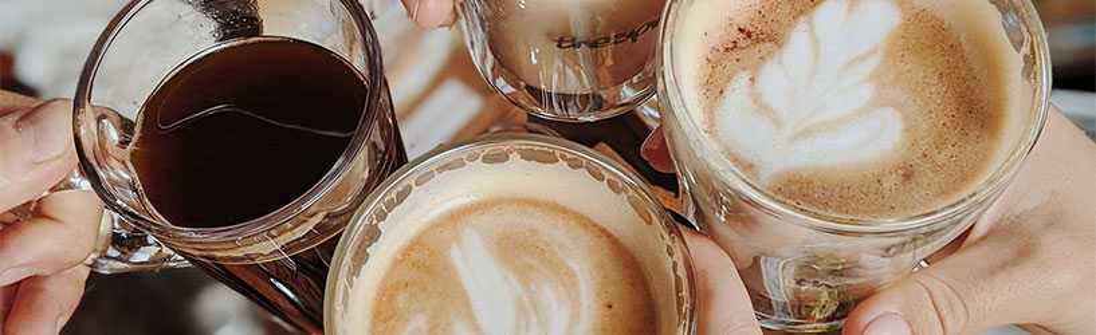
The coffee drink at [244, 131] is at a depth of 42.2 cm.
